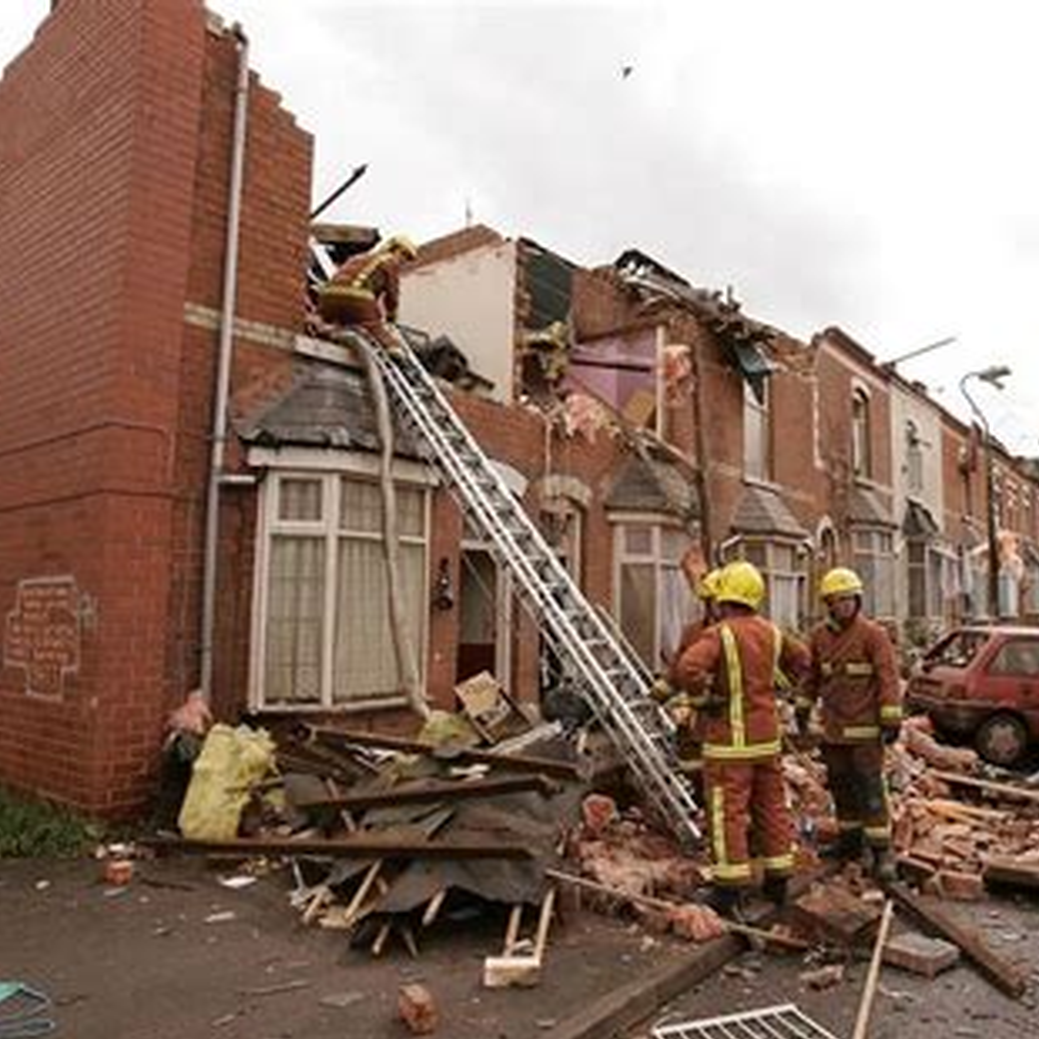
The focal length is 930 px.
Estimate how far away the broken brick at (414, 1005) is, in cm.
390.8
